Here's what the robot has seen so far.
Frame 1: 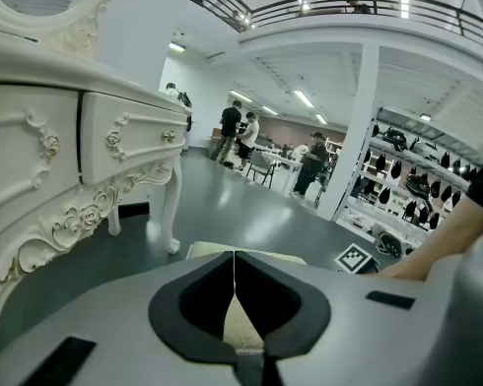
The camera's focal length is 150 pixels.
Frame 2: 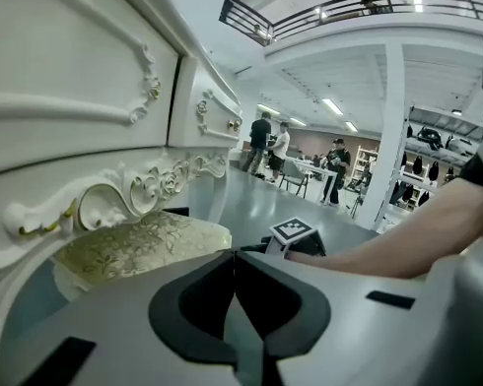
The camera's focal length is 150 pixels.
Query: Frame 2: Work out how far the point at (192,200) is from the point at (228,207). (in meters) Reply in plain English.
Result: That's roughly 0.37 meters.
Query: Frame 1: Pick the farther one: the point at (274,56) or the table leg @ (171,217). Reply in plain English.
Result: That's the point at (274,56).
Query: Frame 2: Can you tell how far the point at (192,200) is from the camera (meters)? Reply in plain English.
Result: Close to 1.47 meters.
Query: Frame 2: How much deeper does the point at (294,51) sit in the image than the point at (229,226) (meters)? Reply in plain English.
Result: It's 0.76 meters farther away.
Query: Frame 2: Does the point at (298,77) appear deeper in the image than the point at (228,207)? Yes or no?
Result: Yes
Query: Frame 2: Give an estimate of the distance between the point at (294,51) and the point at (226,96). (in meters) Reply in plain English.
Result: 3.00 meters or so.
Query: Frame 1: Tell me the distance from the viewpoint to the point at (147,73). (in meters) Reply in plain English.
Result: Roughly 0.59 meters from the viewpoint.
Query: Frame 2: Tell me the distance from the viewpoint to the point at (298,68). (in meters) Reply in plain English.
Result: About 2.55 meters from the camera.
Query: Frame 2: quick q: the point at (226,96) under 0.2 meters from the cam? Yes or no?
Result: No
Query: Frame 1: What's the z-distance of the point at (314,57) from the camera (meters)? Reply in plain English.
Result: Maybe 1.95 meters.
